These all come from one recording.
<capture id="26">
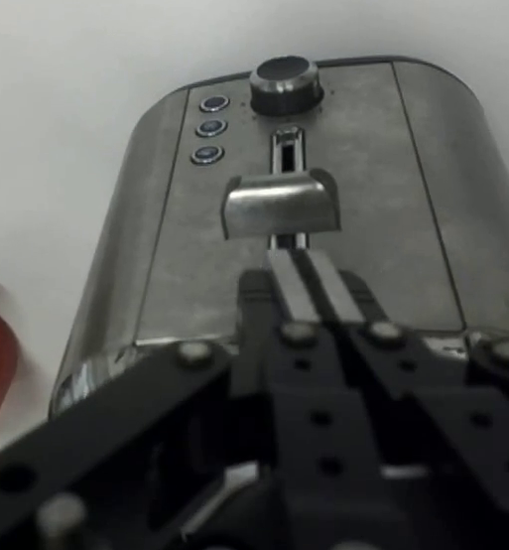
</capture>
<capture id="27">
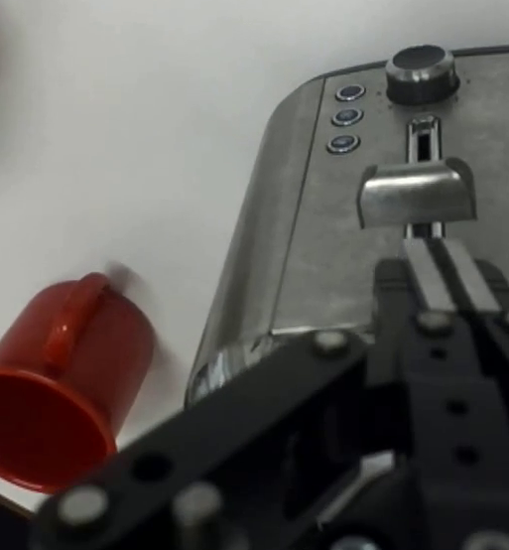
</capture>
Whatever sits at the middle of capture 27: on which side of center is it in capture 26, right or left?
Left
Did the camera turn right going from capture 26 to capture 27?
No
